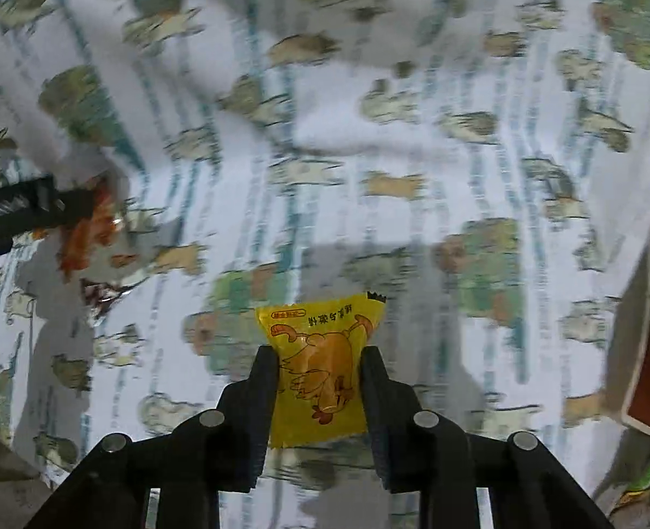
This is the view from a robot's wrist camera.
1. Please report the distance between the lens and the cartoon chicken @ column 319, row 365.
~11.3 cm.
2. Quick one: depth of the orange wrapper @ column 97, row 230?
~21.2 cm.
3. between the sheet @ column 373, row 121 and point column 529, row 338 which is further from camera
The sheet @ column 373, row 121.
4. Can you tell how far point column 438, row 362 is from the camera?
~18.1 cm.
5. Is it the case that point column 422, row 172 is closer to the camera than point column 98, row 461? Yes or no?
No.
